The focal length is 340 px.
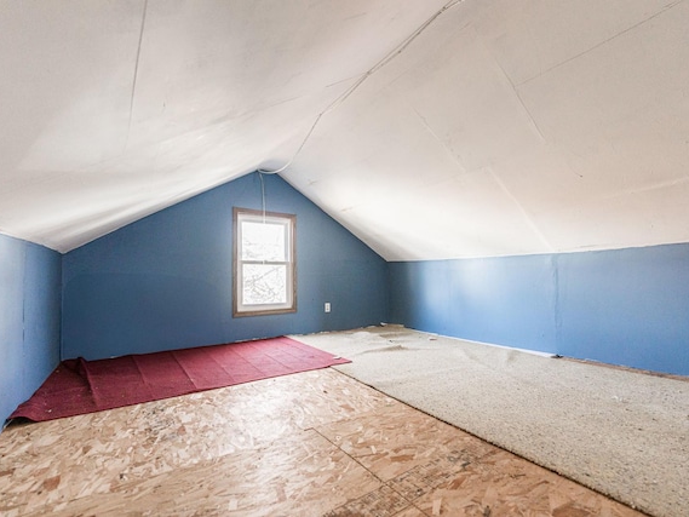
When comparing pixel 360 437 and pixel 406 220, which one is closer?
pixel 360 437

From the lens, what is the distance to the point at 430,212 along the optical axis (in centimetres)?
352

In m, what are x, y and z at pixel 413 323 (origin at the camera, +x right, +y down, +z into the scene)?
(1.02, 0.96, 4.97)

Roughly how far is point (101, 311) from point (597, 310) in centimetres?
477

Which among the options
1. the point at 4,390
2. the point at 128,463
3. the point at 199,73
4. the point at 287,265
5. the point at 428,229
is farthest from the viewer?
the point at 287,265

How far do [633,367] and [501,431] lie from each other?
192cm

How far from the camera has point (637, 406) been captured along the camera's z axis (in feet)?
6.75

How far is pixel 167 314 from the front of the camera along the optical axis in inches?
150

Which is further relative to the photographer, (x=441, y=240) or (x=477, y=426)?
(x=441, y=240)

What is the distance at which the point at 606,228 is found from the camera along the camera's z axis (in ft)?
8.90

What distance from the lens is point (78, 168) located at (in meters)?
1.27

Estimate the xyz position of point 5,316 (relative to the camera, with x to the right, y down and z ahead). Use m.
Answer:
(-1.87, 0.32, 1.91)

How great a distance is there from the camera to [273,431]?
1844 mm

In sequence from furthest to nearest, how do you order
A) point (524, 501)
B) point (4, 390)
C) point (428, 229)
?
1. point (428, 229)
2. point (4, 390)
3. point (524, 501)

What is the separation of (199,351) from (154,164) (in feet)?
8.52

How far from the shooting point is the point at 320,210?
490cm

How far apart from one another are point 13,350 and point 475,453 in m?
2.62

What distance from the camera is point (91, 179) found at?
1.47 metres

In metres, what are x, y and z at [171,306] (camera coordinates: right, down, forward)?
(-1.93, 0.54, 3.84)

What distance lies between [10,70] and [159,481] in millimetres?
1495

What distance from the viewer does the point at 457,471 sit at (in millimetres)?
1422

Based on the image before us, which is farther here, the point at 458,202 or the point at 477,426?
the point at 458,202

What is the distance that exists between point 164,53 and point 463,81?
73.2 inches
